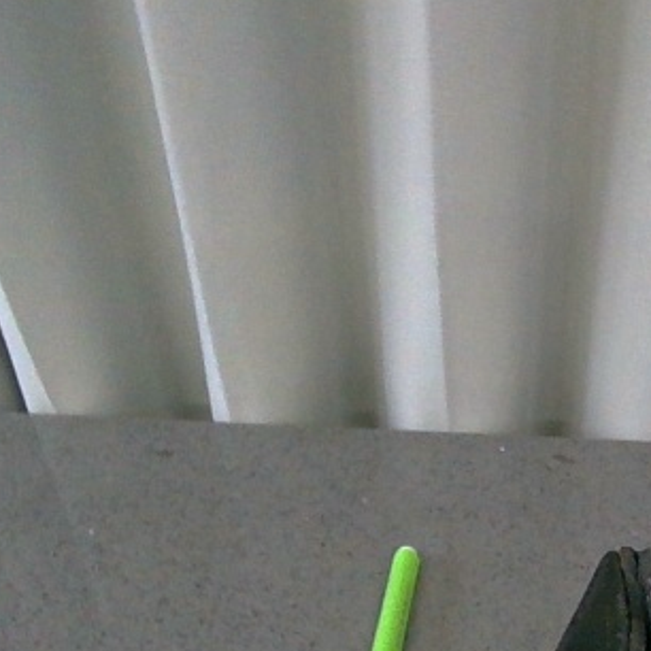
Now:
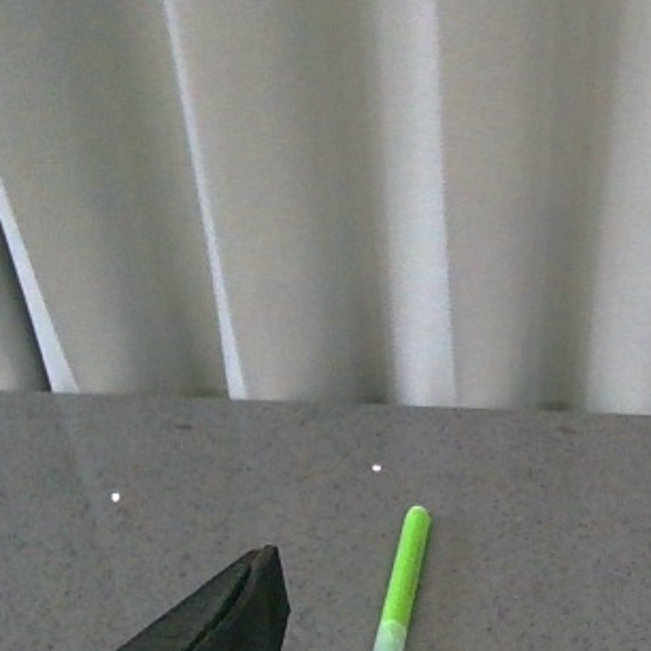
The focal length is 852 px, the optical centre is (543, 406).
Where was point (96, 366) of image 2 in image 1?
[73, 386]
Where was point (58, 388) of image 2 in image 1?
[34, 409]
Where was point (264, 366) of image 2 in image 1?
[249, 386]
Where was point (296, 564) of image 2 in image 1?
[279, 610]
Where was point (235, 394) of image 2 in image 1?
[218, 416]
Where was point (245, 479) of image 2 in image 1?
[227, 512]
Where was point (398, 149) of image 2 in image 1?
[388, 167]
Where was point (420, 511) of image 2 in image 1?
[408, 552]
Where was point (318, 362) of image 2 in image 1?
[304, 383]
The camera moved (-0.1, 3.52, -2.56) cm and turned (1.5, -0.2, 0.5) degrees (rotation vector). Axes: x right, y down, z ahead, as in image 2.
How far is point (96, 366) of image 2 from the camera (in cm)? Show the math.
In image 1: (73, 386)
Lens distortion: small
Corrected for the turn = (73, 386) rotated by (-1.5, 0.2, -0.5) degrees = (77, 412)
Parallax in y = 412 - 366 = 46 px
Pixels from centre = 412 - 406 = 6 px
Depth = (focal length * move down - pixels from centre * move ahead) / parallax = (852 * 3.52 - 6 * (-2.56)) / 46 = (2999.04 - (-15.36)) / 46 = 3014.4 / 46 = 65.5 cm
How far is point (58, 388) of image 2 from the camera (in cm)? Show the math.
In image 1: (34, 409)
Lens distortion: small
Corrected for the turn = (34, 409) rotated by (-1.5, 0.2, -0.5) degrees = (38, 436)
Parallax in y = 436 - 388 = 48 px
Pixels from centre = 436 - 406 = 30 px
Depth = (focal length * move down - pixels from centre * move ahead) / parallax = (852 * 3.52 - 30 * (-2.56)) / 48 = (2999.04 - (-76.8)) / 48 = 3075.84 / 48 = 64.1 cm
